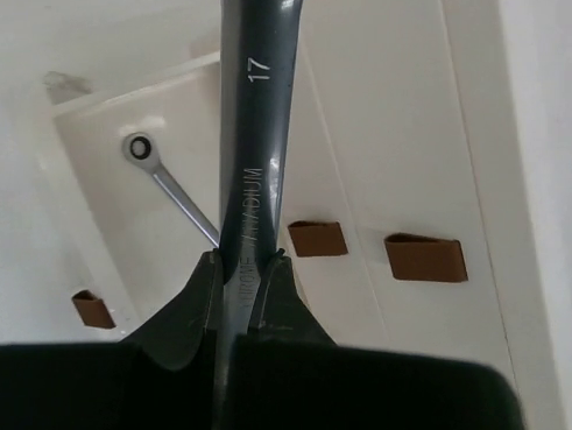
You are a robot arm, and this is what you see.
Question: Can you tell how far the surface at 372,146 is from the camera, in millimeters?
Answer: 217

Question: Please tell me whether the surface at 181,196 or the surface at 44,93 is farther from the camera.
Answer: surface at 181,196

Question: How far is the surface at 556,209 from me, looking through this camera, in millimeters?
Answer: 192

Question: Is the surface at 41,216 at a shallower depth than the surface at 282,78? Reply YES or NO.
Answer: NO.

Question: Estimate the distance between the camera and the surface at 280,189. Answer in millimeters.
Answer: 120

